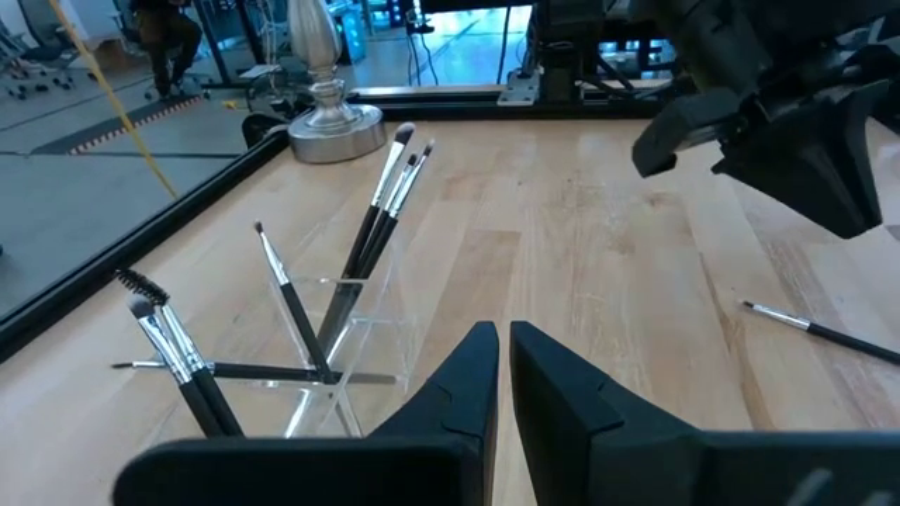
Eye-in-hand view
Of the two objects the silver ferrule @ x=151, y=325 and the brush @ x=830, y=335, which is at the greater distance from the gripper's fingertips?
brush
Looking at the image, are the gripper's fingertips to the left or to the right of the dark handle @ x=873, y=350?
left
The silver ferrule @ x=151, y=325 stays put; to reach it, must the dark handle @ x=873, y=350 move farther from the camera or closer to it?
closer
